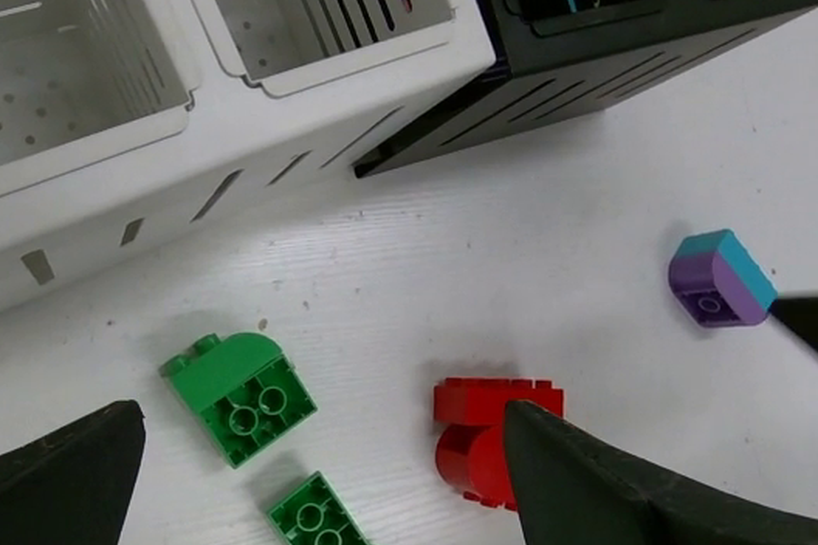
Q: How long is a straight line from the fingertips to the red lego at 485,432?
(A) 12 cm (B) 27 cm (C) 18 cm
A: (C)
